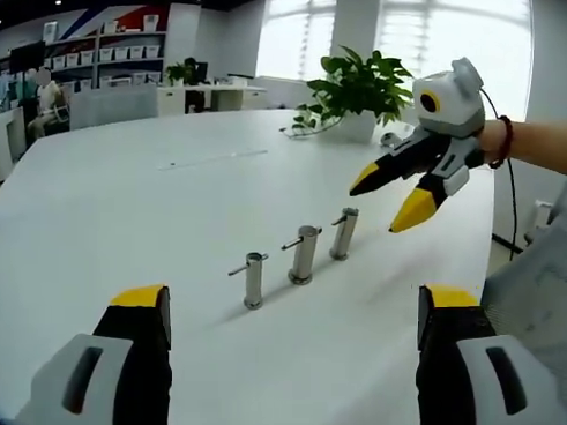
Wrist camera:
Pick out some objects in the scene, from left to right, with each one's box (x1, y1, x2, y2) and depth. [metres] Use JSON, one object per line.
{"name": "white storage box", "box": [99, 47, 114, 62], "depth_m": 3.340}
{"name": "white storage box", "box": [114, 47, 129, 60], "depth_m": 3.574}
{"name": "white storage box", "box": [129, 46, 144, 60], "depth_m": 3.824}
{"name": "white storage box", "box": [143, 15, 158, 32], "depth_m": 3.730}
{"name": "metal cylinder with pin", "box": [282, 225, 322, 285], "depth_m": 0.244}
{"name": "green potted plant", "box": [292, 46, 412, 142], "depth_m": 0.799}

